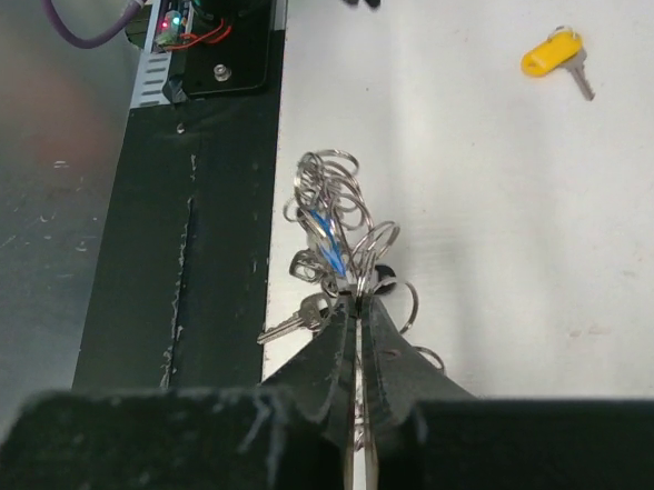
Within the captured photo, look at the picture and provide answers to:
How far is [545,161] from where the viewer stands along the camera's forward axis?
31.6 cm

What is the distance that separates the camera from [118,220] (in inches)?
14.47

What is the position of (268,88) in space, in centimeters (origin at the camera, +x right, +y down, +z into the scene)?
(-4.6, -12.5, 38.7)

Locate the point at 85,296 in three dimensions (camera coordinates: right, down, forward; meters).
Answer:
(-0.169, 0.036, 0.350)

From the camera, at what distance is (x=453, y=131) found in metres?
0.338

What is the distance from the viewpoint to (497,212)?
1.015ft

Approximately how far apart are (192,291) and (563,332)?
0.240 metres

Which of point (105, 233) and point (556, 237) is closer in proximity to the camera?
point (556, 237)

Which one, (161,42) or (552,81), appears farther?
(161,42)

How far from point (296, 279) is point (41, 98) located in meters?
0.291

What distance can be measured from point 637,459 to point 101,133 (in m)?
0.438

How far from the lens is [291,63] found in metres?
0.389

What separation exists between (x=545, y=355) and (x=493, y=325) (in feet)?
0.112

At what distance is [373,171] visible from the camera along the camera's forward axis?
0.339 m

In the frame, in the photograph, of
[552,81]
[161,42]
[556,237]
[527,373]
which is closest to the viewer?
[527,373]

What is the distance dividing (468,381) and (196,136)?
0.885 ft

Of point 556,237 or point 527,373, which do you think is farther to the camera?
point 556,237

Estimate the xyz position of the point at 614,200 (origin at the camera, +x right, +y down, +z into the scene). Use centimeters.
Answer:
(18.7, -2.9, 29.7)

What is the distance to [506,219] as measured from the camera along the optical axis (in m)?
0.306

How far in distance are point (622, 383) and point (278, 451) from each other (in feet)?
0.948

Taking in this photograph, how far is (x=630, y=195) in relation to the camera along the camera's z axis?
296mm

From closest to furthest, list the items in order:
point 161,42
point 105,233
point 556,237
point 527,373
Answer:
point 527,373 < point 556,237 < point 105,233 < point 161,42

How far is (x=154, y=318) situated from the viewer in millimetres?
332
